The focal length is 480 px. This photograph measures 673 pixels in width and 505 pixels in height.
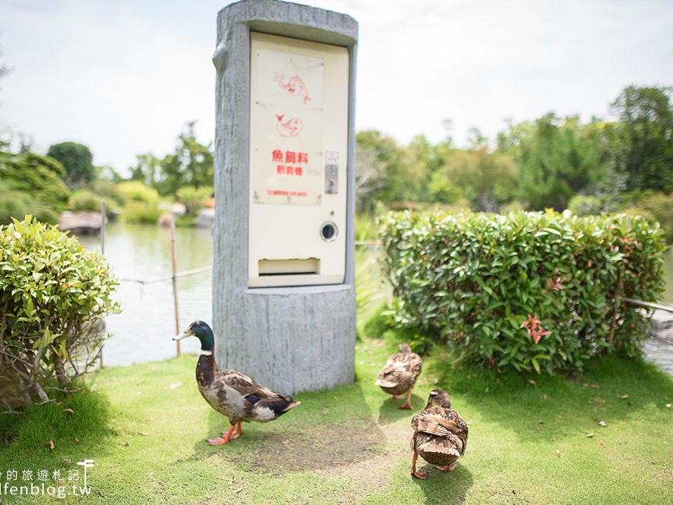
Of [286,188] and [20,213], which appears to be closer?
[286,188]

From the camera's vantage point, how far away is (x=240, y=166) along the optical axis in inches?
156

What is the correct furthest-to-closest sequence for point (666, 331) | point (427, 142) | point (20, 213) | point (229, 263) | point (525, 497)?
point (427, 142) → point (20, 213) → point (666, 331) → point (229, 263) → point (525, 497)

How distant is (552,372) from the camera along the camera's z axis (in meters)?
4.14

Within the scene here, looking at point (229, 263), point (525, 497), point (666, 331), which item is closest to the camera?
point (525, 497)

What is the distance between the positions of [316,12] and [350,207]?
5.45 feet

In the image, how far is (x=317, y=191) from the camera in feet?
14.0

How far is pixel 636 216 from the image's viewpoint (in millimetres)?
4531

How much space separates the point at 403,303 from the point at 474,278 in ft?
5.13

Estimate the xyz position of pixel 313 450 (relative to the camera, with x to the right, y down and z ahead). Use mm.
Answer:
(-157, 1321, 3184)

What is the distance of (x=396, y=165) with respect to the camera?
101 ft

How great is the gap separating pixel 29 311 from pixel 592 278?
435 centimetres

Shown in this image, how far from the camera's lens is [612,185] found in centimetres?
2704

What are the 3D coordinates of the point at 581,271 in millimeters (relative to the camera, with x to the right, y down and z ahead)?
(2105, 163, 4138)

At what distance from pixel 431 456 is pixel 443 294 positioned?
2014 millimetres

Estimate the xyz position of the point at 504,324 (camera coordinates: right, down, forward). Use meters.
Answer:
(1.45, 0.62, 4.13)

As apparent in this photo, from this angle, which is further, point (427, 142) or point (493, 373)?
point (427, 142)

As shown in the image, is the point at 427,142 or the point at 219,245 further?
the point at 427,142

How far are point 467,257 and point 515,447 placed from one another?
1668mm

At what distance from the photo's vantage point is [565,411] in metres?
3.80

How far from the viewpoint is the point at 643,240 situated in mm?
4394

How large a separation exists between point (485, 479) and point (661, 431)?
1616 millimetres

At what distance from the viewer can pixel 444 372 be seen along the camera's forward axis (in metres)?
4.48
